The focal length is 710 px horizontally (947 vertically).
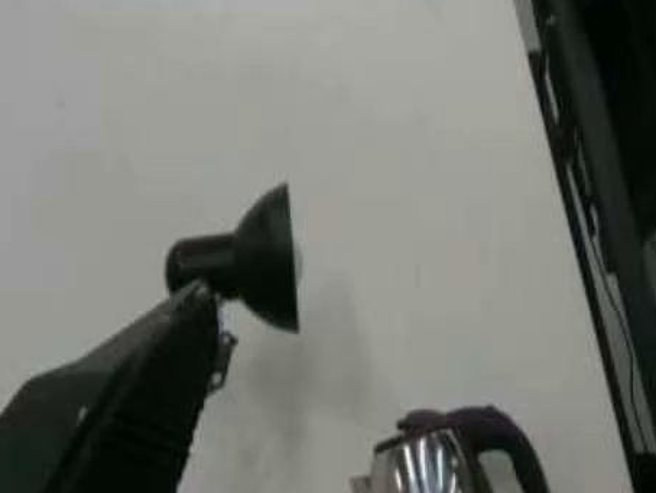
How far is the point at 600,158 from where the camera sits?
0.953m

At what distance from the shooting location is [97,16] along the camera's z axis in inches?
40.54

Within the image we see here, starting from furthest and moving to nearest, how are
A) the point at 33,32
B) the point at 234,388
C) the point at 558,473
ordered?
the point at 33,32
the point at 234,388
the point at 558,473

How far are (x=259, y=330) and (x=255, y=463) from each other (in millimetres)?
122

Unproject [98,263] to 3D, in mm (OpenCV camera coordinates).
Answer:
(-292, 17, 978)

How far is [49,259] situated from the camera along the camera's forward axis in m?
0.996

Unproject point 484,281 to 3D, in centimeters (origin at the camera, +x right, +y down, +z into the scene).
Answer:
(19.7, 3.4, 85.1)

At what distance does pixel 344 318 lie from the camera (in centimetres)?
88.8

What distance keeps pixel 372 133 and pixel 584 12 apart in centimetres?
36.6

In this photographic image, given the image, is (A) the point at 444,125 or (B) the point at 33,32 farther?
(B) the point at 33,32

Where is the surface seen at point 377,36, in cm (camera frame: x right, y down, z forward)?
(7.0, -20.8, 92.8)

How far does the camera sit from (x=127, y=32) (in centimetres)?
101.5

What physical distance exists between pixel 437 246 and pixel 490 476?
0.219 m

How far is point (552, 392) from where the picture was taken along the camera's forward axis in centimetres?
81.4

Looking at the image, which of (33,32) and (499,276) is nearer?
(499,276)

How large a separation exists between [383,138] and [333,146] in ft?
0.220

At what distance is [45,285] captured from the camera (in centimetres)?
99.2

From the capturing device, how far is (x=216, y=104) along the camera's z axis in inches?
38.14

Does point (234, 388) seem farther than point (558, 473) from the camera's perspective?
Yes

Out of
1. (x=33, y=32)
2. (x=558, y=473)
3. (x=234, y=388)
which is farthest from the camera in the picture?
(x=33, y=32)

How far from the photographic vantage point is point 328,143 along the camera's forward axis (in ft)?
3.029

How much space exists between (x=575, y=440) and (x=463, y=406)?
0.502 ft

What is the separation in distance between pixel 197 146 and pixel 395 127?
266mm
